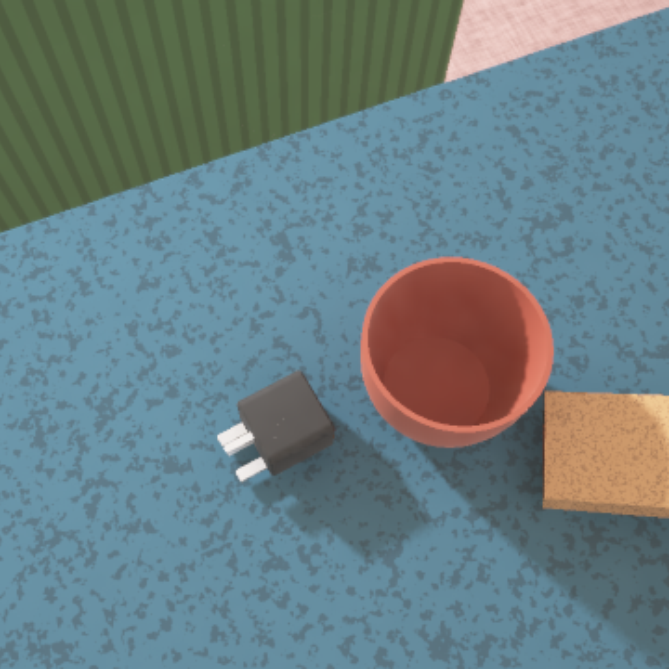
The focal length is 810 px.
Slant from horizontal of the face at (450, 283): 85°
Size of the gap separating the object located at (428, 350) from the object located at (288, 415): 23 mm
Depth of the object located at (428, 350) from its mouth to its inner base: 66 mm
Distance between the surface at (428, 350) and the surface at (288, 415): 95 mm
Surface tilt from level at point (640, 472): 13°
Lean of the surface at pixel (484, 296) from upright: 6°
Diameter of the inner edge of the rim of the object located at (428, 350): 85 mm
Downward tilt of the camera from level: 67°
